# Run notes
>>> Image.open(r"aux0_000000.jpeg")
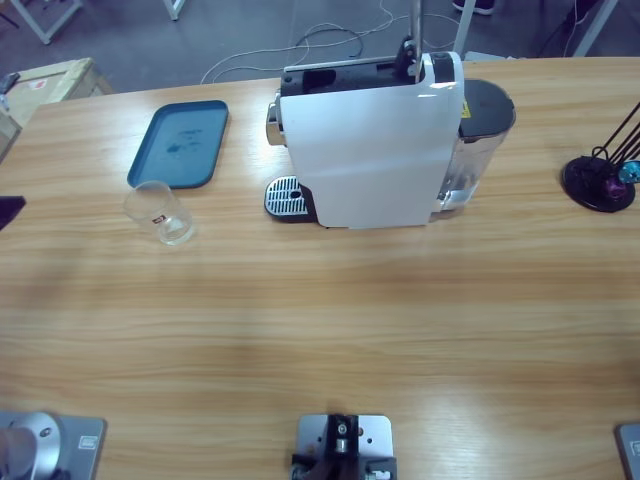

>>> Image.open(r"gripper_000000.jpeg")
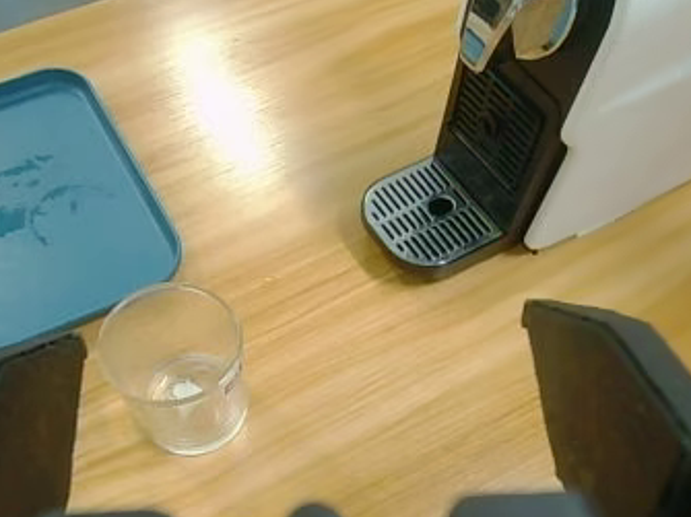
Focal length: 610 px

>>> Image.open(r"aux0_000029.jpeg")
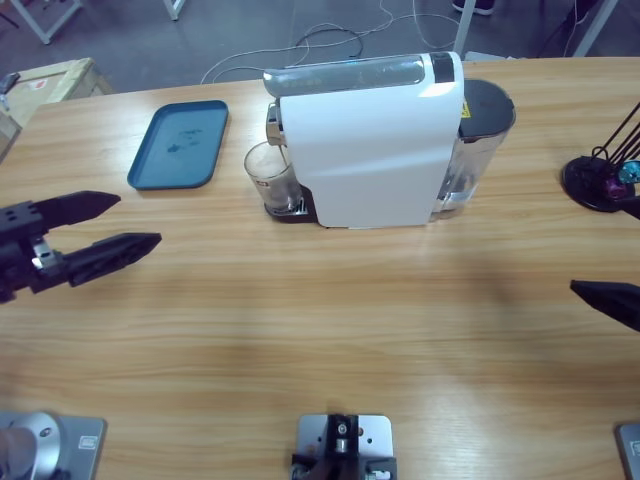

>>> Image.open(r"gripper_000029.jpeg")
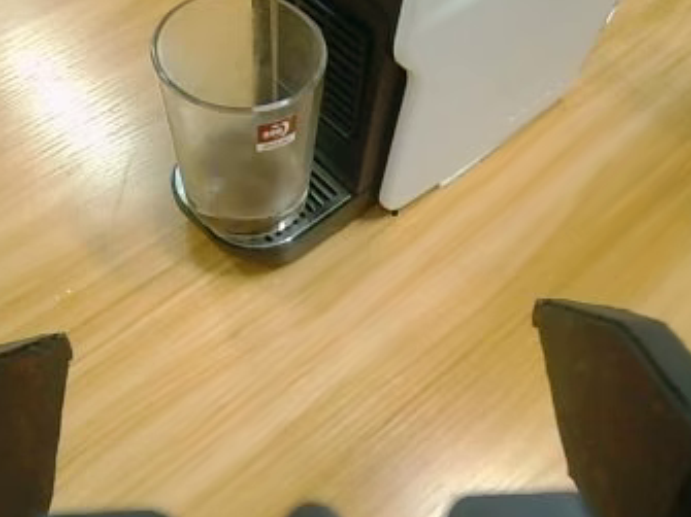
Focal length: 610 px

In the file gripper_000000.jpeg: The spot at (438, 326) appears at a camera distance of 415 mm.
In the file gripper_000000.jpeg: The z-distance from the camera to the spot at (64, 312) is 396 mm.
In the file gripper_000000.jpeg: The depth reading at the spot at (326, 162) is 498 mm.
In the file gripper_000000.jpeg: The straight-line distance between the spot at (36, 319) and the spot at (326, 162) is 244 mm.
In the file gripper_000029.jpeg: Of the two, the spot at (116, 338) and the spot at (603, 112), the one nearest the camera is the spot at (116, 338).
